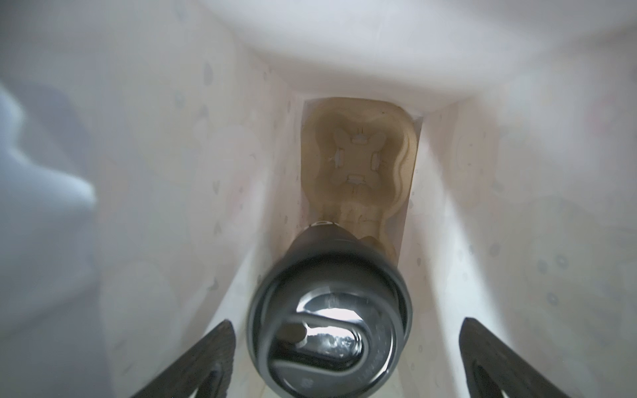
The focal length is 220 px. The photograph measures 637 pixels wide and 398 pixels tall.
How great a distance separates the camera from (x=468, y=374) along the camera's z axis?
83 mm

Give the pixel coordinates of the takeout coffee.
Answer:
(330, 310)

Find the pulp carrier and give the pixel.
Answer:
[359, 161]

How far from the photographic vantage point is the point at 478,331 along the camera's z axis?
0.081 metres

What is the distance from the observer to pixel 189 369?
69 millimetres

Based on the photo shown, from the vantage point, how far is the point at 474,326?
0.084 m

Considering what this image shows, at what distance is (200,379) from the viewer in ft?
0.240

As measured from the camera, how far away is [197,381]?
72mm
